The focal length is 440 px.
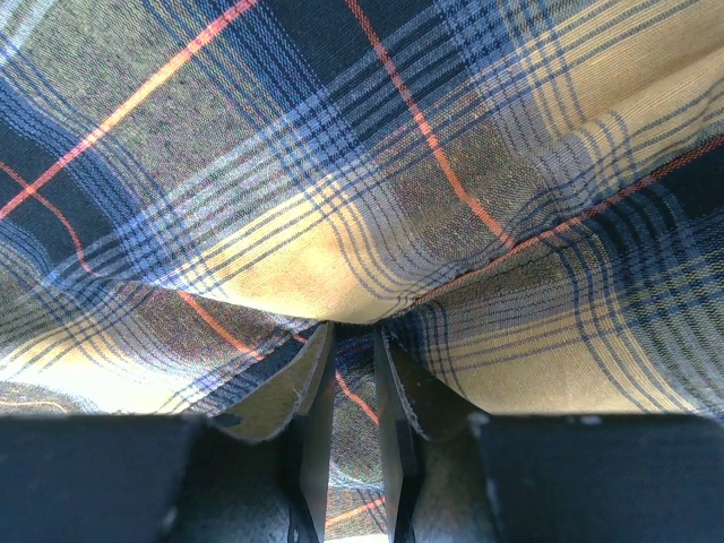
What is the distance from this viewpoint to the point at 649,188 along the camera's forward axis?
0.11 meters

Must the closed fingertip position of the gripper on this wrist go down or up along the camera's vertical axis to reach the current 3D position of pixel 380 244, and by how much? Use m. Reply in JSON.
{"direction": "up", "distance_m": 0.029}

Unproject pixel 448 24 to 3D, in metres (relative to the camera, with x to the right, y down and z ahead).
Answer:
(0.020, -0.056, 0.098)

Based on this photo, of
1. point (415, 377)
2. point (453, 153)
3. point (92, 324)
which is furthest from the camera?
point (92, 324)

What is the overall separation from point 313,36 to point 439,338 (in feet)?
0.30

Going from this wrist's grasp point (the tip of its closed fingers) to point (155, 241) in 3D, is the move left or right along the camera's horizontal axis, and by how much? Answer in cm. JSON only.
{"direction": "left", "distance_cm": 6.2}

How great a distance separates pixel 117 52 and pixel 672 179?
14.4 cm

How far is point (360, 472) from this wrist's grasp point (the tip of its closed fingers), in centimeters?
5.3

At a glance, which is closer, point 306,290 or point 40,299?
point 306,290

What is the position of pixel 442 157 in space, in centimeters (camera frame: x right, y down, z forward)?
(2.2, -3.1, 11.8)

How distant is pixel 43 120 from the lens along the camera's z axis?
0.12 m

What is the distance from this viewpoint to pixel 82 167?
0.425 ft

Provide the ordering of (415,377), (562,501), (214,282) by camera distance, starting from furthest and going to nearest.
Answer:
(214,282)
(415,377)
(562,501)

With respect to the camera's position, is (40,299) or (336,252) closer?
(336,252)

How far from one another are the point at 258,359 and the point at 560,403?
0.10 meters

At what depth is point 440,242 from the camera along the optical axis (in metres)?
0.12

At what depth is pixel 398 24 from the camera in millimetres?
100

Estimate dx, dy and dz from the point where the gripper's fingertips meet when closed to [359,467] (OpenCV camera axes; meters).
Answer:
(0.002, 0.050, 0.011)

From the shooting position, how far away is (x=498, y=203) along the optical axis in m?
0.12

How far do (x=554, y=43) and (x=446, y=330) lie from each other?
0.08 metres

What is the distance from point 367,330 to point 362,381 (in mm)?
18

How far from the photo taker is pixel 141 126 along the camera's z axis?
0.397 ft

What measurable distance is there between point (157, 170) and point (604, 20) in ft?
0.38

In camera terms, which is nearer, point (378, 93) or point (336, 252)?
point (378, 93)

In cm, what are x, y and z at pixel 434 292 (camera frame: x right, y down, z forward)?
(2.3, 0.6, 13.8)

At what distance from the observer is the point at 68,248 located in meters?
0.15

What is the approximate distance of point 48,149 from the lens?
0.13m
